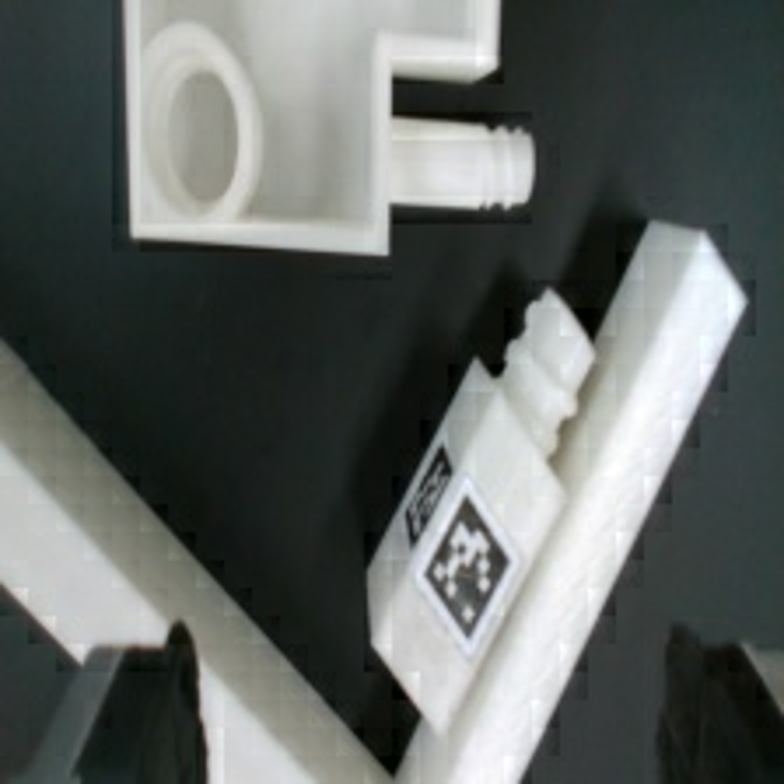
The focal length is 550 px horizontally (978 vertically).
open gripper how much for the pegged bar? Use a full sentence. -> The span of the pegged bar from edge to edge is 46 mm.
How much distance separates the camera from the pegged bar? Use a full sentence. -> From the viewpoint of this photo, the pegged bar is 172 mm away.
distance from the desk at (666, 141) to the pegged bar at (526, 456)? Use a full sentence. -> The distance of the desk from the pegged bar is about 86 mm.
